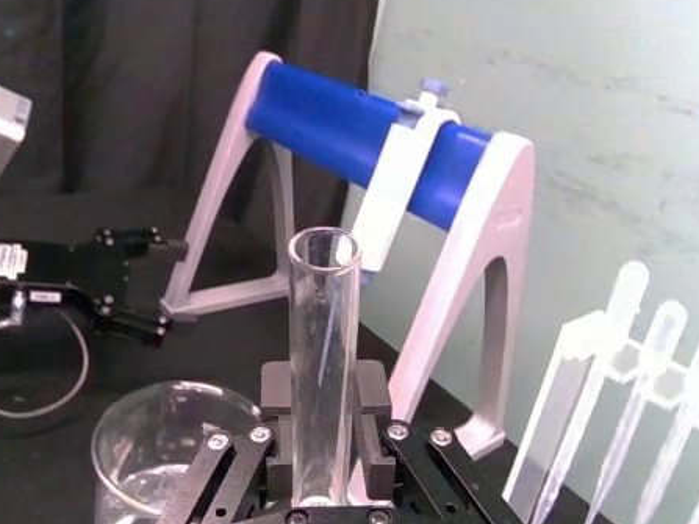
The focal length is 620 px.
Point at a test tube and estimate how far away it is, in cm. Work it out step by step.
Pixel: (326, 384)
Endpoints: (291, 366), (354, 366)
Size in pixels = 354 − 291 = 63 px
Real size ≈ 1.4 cm
Depth = focal length × real size ÷ size in pixels = 620 × 1.4 ÷ 63 = 13.8 cm
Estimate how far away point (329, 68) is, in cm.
101.7
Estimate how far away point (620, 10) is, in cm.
70.8
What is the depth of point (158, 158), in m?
0.961
